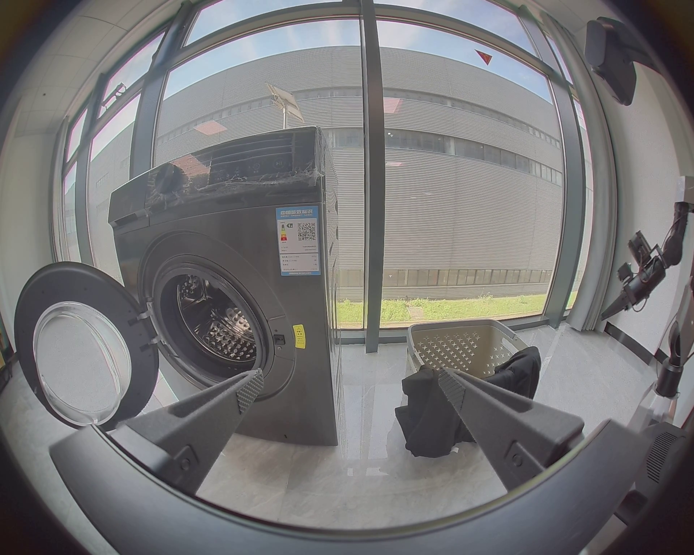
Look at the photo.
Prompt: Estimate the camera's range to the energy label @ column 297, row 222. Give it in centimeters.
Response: 27.8 centimeters

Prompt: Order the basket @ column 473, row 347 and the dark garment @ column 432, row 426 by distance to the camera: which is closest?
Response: the dark garment

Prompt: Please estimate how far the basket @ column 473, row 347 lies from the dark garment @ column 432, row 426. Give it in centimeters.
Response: 40.1 centimeters

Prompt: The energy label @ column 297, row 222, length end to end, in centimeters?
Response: 10.9 centimeters

